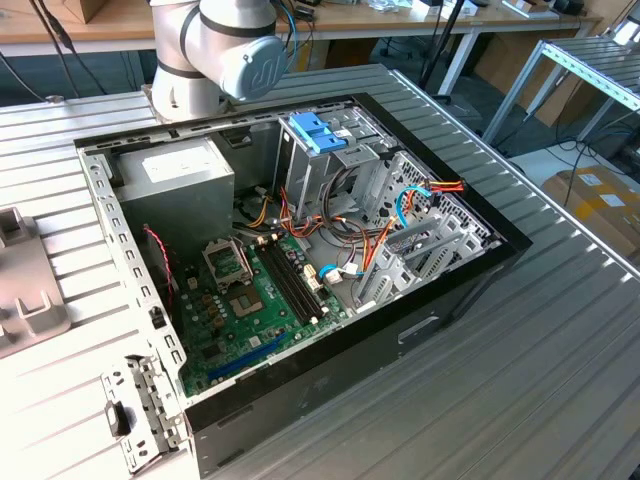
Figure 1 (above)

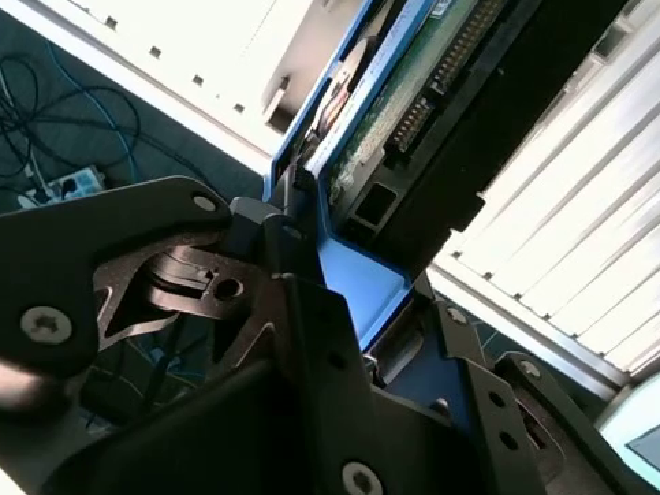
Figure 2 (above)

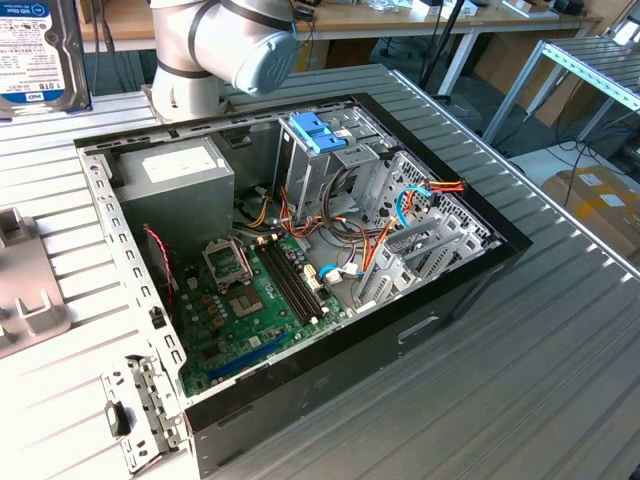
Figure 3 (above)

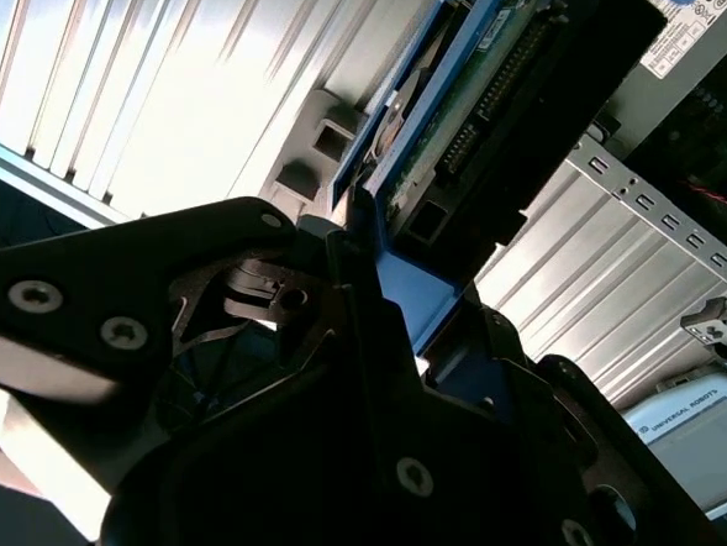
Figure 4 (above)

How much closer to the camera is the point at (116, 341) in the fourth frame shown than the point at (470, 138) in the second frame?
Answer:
2.3 inches
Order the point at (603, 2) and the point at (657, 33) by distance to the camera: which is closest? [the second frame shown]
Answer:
the point at (603, 2)
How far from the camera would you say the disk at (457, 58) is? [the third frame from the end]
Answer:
about 4.8 inches
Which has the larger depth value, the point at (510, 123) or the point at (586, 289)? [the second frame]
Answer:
the point at (586, 289)
